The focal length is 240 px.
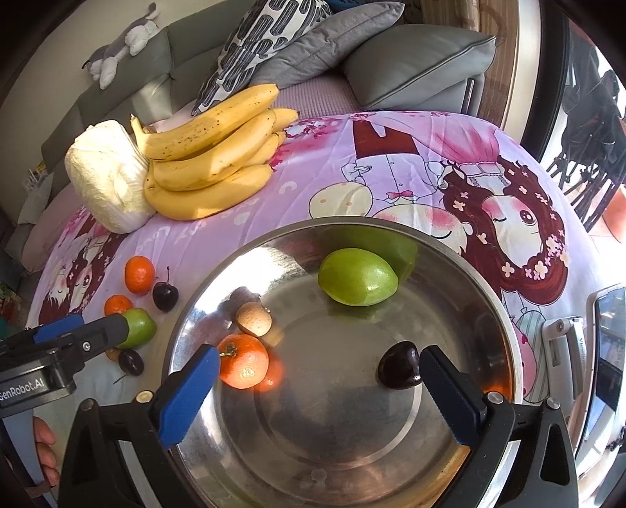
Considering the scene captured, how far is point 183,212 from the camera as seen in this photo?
9.54 inches

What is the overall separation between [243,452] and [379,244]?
179 mm

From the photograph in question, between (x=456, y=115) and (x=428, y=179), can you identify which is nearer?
(x=428, y=179)

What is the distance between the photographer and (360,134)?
285mm

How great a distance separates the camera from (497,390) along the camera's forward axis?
10.5 cm

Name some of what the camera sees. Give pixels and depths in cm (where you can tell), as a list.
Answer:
- small brown fruit [253, 319]: 15.7 cm
- steel plate [391, 449]: 11.8 cm
- dark cherry [398, 369]: 12.6 cm
- tangerine [243, 360]: 13.4 cm
- green fruit [357, 276]: 15.0 cm
- stand [563, 361]

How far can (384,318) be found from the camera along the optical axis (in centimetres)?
16.3

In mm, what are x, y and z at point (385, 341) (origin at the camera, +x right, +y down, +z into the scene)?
(46, 45, 155)

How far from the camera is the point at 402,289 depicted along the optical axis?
0.168 m

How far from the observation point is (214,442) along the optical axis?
0.417 feet

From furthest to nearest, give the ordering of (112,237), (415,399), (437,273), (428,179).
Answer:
(112,237), (428,179), (437,273), (415,399)

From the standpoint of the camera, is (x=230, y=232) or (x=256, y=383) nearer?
(x=256, y=383)

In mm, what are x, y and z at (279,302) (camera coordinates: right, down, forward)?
(-29, 20, 182)

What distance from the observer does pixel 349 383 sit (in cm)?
14.6

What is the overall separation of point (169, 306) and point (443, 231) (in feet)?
0.830

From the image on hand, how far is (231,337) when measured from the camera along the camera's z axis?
0.480 ft

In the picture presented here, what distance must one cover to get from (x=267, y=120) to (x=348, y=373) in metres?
0.264

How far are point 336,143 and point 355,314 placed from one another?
0.230m
